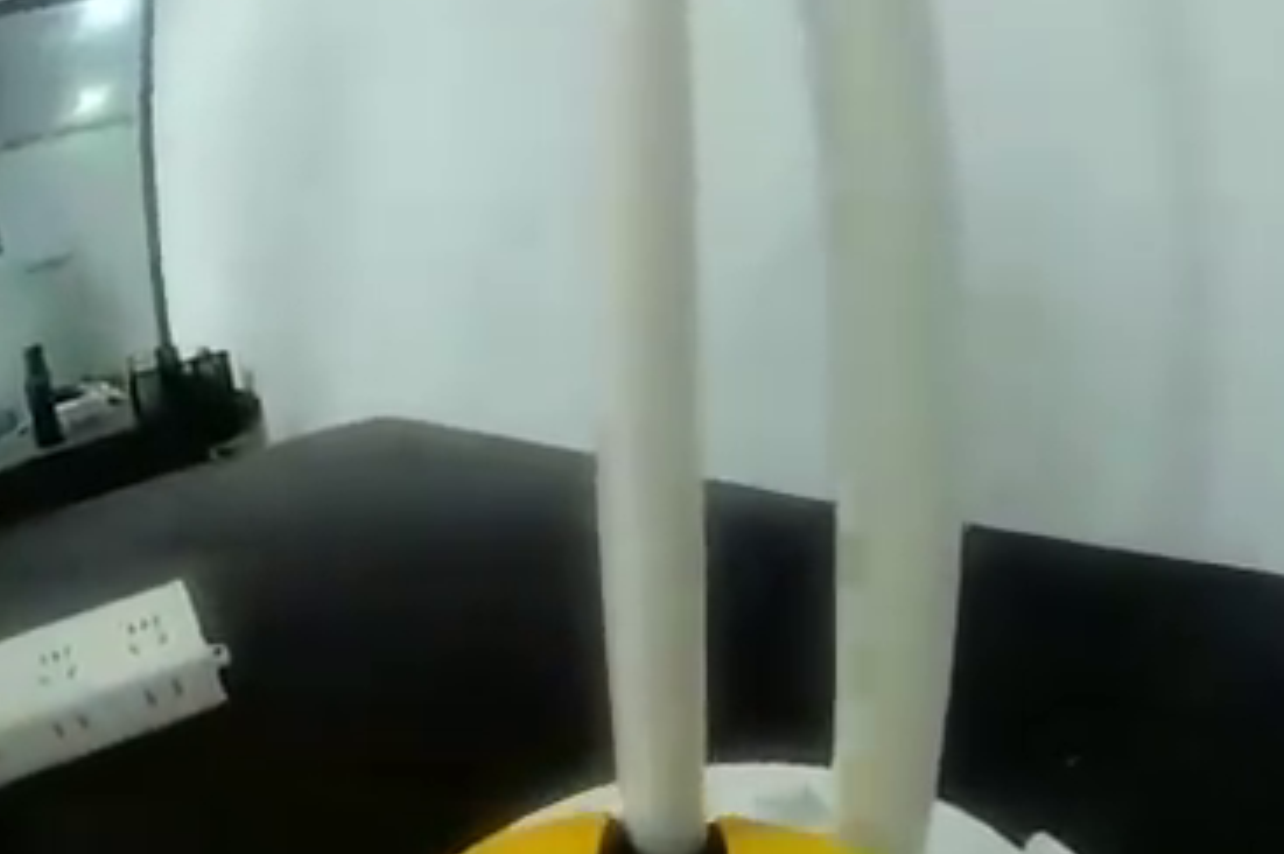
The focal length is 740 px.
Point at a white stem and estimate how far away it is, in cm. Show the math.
Pixel: (645, 449)
Endpoints: (605, 254), (693, 252)
Apparent size = √((693 - 605)² + (254 - 252)²) = 88 px
Actual size ≈ 1.0 cm
Distance from the camera = focal length × actual size / apparent size = 740 × 1.0 / 88 = 8.4 cm
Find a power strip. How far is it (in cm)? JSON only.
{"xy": [110, 659], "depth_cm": 22.8}
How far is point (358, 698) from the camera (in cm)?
25.8
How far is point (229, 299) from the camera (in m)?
1.41
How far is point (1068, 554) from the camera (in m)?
0.32
